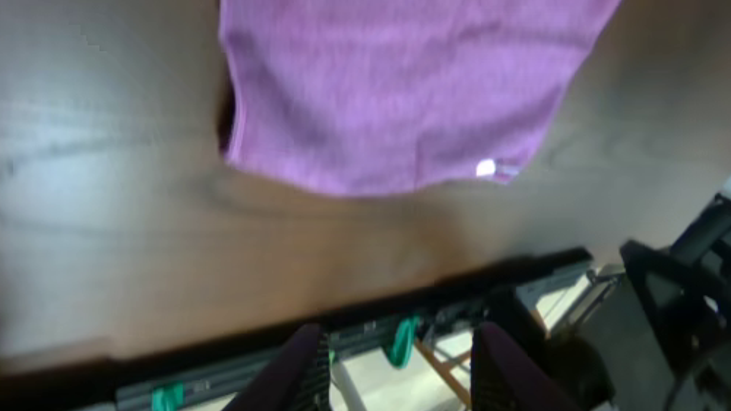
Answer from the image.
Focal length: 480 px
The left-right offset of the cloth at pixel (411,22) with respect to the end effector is 12 millimetres right.
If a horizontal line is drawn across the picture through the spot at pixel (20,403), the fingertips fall above it.
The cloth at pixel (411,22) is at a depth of 287 millimetres.
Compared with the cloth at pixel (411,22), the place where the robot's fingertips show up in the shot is lower.
